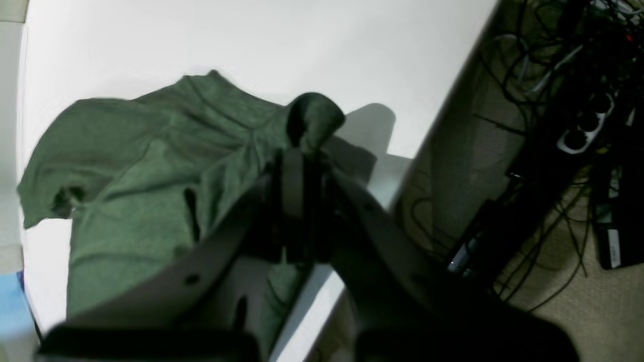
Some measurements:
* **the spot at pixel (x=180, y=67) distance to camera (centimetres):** 25.3
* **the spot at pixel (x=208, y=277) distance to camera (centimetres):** 5.8
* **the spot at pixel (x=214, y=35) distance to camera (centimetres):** 22.7
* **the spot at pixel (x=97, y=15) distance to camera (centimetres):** 34.9
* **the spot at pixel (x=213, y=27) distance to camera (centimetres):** 22.7
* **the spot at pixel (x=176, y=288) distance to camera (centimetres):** 5.5
